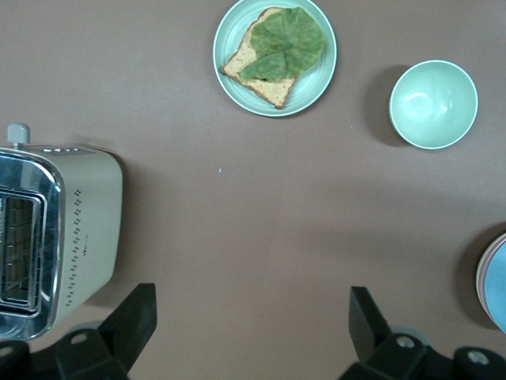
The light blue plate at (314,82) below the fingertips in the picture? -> no
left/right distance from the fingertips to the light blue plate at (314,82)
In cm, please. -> 7.6 right
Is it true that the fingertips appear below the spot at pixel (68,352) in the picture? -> no
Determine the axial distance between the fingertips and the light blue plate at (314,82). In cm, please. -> 39.7
